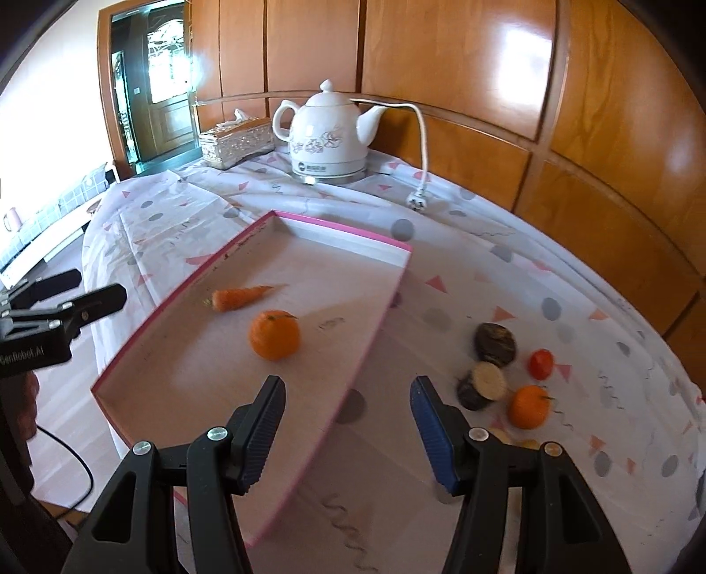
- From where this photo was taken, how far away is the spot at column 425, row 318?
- 259 millimetres.
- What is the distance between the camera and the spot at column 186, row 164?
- 617 millimetres.
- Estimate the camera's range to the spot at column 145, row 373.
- 195 millimetres.
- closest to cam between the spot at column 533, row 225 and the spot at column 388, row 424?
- The spot at column 388, row 424.
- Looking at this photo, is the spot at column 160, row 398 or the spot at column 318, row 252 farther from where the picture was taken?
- The spot at column 318, row 252.
